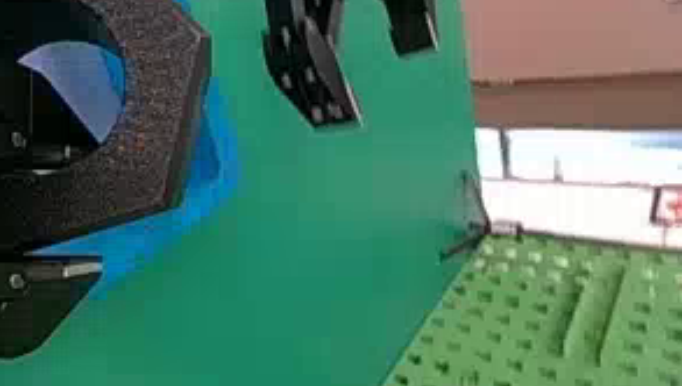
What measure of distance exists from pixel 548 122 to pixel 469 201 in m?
1.49

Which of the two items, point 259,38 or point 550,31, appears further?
point 550,31

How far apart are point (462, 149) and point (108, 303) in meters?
0.76

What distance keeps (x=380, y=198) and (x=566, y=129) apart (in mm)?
1797

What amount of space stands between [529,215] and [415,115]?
0.81 m

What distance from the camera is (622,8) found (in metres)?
2.17

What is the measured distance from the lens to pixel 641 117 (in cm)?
212.9

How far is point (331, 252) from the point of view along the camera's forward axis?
0.68m

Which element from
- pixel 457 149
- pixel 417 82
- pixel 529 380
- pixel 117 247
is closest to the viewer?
pixel 117 247

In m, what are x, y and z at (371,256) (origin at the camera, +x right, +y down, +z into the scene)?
(0.044, 0.096, 0.759)

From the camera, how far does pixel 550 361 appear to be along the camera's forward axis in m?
0.80

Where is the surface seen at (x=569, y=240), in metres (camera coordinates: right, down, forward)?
(0.467, 0.099, 1.064)

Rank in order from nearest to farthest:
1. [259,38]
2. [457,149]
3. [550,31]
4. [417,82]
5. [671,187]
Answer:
[259,38] → [417,82] → [457,149] → [671,187] → [550,31]

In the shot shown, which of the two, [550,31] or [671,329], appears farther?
[550,31]

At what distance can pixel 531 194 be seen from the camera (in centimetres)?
159.7

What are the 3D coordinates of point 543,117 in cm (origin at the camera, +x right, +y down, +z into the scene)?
(91.6, -34.3, 236.8)

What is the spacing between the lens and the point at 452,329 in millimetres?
904

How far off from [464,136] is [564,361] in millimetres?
452

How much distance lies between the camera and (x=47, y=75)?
350 mm

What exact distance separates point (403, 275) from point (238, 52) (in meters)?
0.48

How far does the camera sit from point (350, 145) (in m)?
0.70

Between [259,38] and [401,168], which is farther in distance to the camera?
[401,168]

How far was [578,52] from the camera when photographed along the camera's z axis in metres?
2.32
